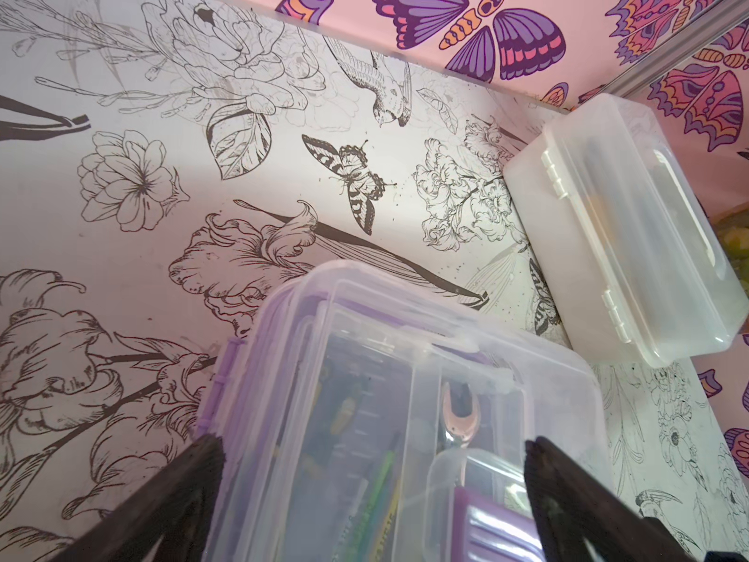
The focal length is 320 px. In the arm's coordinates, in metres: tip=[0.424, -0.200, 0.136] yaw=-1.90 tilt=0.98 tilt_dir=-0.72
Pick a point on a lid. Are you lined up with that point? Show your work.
Lid: pixel (673, 297)
Spot straight below the gripper: (277, 437)
Offset right in the picture ≈ 0.325 m
Offset up in the picture ≈ 0.107 m
Picture right, in the arm's axes = (cos(yaw), sin(yaw)) = (cos(-1.90), sin(-1.90)) = (-0.323, -0.946)
Picture up, in the arm's axes = (-sin(yaw), cos(yaw)) = (0.946, -0.323)
Move = offset right × picture right + offset up × picture up = 0.325 × (-0.323, -0.946) + 0.107 × (0.946, -0.323) = (-0.004, -0.342) m
Target = tip + move = (0.424, -0.200) + (-0.004, -0.342) = (0.420, -0.542) m
Distance to move = √((-0.004)² + (-0.342)²) = 0.342 m
Lined up (within 0.02 m)? 0.342 ≥ 0.02, so no
